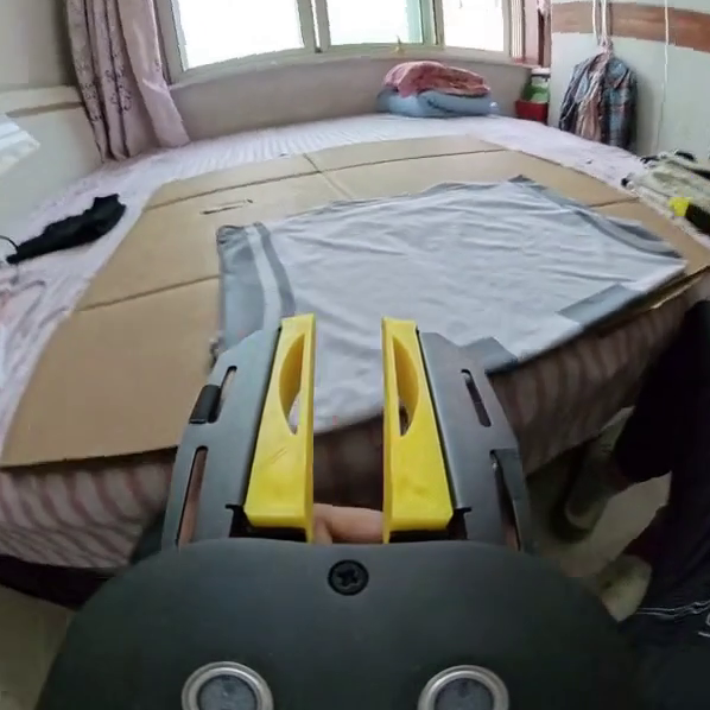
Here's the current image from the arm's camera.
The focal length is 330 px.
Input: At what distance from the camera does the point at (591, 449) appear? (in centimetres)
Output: about 80.5 cm
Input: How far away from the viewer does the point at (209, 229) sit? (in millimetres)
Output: about 637 mm
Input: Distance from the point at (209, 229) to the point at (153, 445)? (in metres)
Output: about 0.523 m
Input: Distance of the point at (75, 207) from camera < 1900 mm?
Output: yes
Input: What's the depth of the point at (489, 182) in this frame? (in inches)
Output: about 30.2 in
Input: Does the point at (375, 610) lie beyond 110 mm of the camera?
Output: no
